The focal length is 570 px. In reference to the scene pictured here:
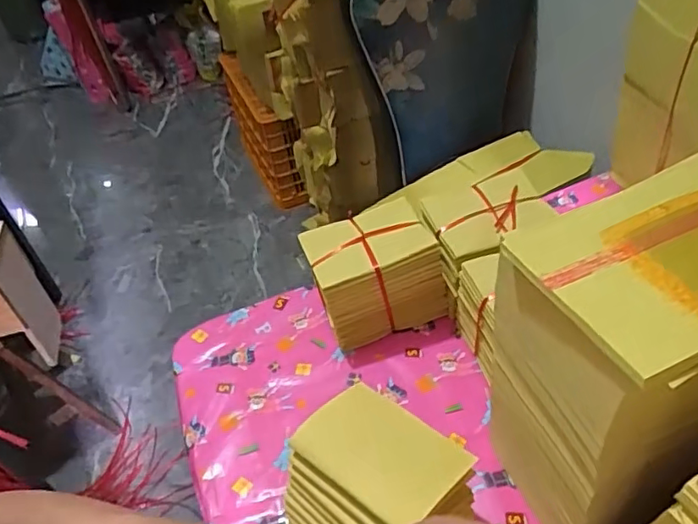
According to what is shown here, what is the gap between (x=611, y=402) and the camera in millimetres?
377

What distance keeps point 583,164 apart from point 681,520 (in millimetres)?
982

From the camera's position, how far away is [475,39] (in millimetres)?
1284

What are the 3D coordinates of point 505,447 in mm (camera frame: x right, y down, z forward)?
(172, 204, 617)

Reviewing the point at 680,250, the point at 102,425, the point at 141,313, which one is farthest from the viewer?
the point at 141,313

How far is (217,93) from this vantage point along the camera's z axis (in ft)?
8.659

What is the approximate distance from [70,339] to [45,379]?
44.8 cm

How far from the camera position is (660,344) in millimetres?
351

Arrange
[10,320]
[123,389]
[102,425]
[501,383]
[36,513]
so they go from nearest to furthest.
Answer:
[36,513]
[501,383]
[10,320]
[102,425]
[123,389]

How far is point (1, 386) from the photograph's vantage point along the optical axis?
63.25 inches

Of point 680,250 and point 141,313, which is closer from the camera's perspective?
point 680,250

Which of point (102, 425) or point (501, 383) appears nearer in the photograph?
point (501, 383)

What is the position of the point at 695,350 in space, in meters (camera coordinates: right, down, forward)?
(0.214, 0.055, 0.343)

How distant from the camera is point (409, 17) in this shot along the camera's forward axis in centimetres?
122.2

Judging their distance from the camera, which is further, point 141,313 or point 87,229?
point 87,229

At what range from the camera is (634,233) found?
42.8 cm

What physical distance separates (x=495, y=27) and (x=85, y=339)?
5.051 feet

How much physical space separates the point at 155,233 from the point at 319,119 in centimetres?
93.8

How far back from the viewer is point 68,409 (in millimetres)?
1491

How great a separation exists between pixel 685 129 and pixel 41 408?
5.853 ft

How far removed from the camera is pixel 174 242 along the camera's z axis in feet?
6.991

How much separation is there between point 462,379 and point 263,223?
1.446 m

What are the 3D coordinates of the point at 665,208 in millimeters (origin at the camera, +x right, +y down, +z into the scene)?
(250, -42, 441)
